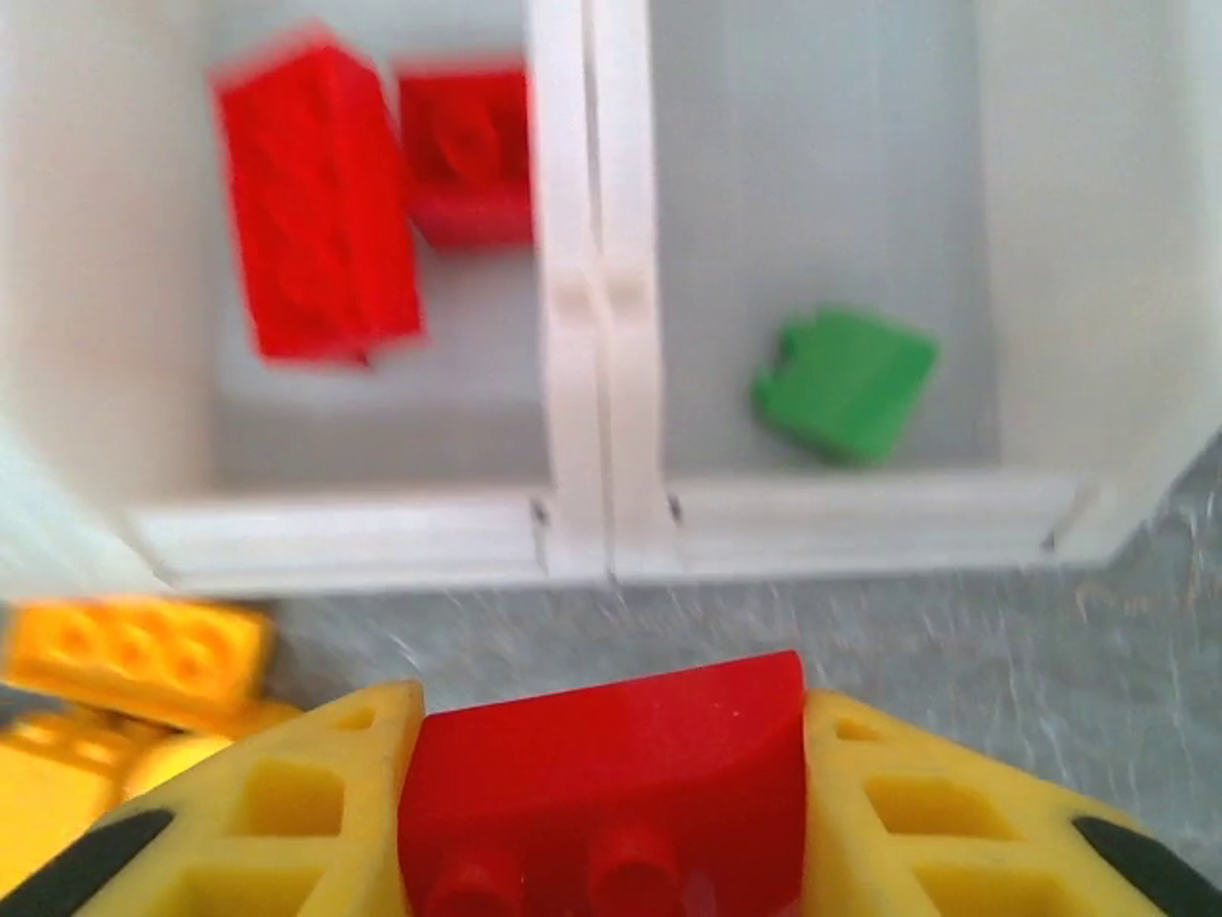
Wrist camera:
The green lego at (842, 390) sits 18.0 cm from the camera.
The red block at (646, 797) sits 6.7 cm from the camera.
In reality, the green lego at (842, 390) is 3.7 cm wide.
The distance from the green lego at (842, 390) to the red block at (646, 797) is 13.2 cm.
